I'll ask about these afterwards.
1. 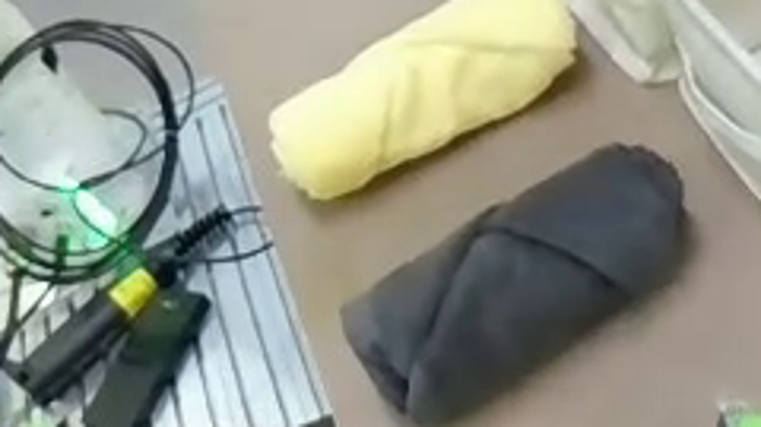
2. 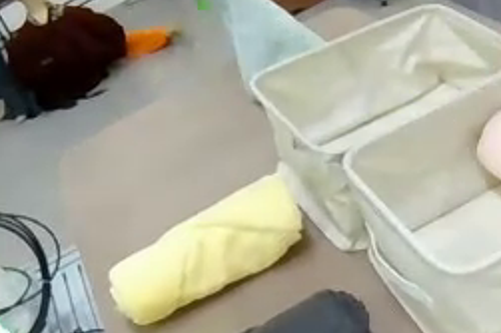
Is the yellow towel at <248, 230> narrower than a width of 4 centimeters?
No.
